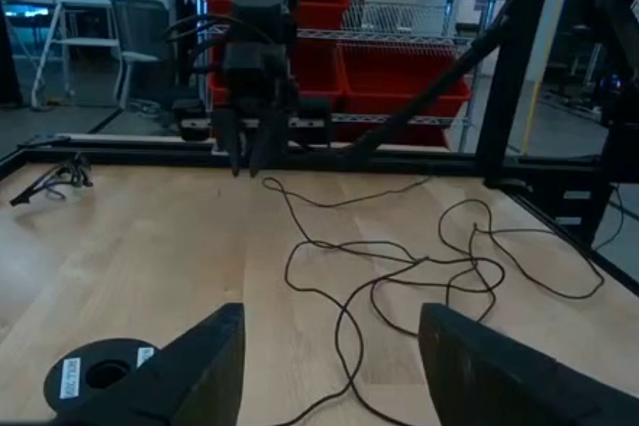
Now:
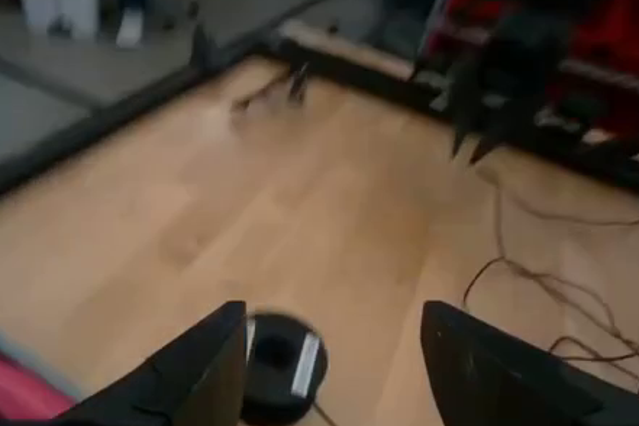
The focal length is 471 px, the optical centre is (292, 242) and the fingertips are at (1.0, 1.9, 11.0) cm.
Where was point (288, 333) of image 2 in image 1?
[118, 349]
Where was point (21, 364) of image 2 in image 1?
out of view
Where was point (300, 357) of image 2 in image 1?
[137, 363]
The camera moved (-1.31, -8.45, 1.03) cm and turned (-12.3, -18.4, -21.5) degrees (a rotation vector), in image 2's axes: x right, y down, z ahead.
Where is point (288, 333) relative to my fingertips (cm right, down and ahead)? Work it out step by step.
Match in image 1: (118, 349)
Lens distortion: small
With the camera's turn undone = (118, 349) rotated by (12.3, 18.4, 21.5) degrees = (269, 206)
Shift in y = 206 − 333 = -127 px
Pixels from centre = 206 − 242 = -36 px
Depth = (focal length × move down − pixels from centre × move ahead) ÷ shift = (471 × (-8.45) − (-36) × 1.03) ÷ (-127) = (-3979.95 − (-37.08)) ÷ (-127) = -3942.87 ÷ (-127) = 31.0 cm
Right of the camera = (x − centre x) × depth ÷ focal length = (288 − 292) × 31.0 ÷ 471 = -0.3 cm
Down from the camera = (y − centre y) × depth ÷ focal length = (333 − 242) × 31.0 ÷ 471 = 6.0 cm
From the fingertips = (right, down, depth) − fingertips = (-0.3, 6.0, 31.0) − (1.0, 1.9, 11.0) = (-1.3, 4.1, 20.0) cm
Between the fingers? no
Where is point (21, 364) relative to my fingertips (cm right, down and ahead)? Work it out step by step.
Match in image 1: out of view, so can't triangulate
Depth ≈ 27.0 cm
Right of the camera ≈ -15.8 cm
Down from the camera ≈ 7.1 cm
From the fingertips = (right, down, depth) − fingertips = (-15.8, 7.1, 27.0) − (1.0, 1.9, 11.0) = (-16.8, 5.2, 16.0) cm
Between the fingers? no
